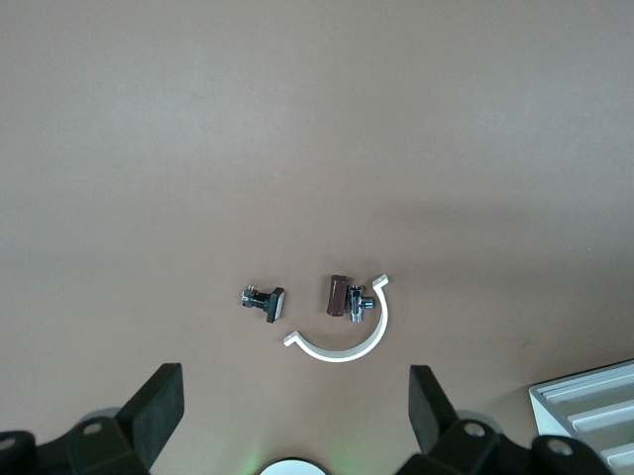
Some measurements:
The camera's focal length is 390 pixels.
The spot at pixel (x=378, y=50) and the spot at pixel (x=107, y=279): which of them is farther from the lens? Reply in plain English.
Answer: I'd go with the spot at pixel (x=107, y=279).
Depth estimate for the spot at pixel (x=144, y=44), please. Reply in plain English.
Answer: 21.7 inches.
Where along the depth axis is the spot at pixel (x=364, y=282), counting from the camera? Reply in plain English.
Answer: Roughly 24.5 inches.
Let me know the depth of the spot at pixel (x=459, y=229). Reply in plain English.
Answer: It's roughly 23.7 inches from the lens.
